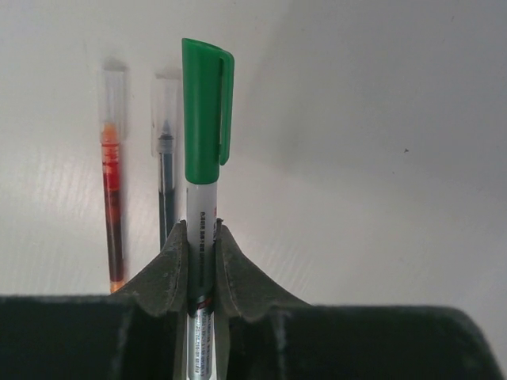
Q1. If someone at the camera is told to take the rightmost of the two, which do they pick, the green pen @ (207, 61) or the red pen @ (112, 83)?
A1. The green pen.

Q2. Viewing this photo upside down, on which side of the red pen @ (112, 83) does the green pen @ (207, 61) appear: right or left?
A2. Left.

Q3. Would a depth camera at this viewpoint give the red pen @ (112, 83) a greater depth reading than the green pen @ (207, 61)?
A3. Yes.

